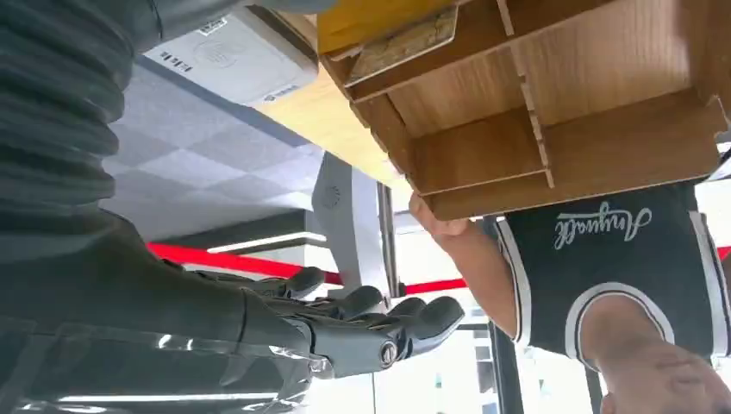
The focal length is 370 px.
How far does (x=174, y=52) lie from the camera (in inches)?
10.12

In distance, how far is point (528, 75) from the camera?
9.95 inches

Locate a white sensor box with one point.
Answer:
(228, 56)

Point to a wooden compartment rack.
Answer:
(534, 129)
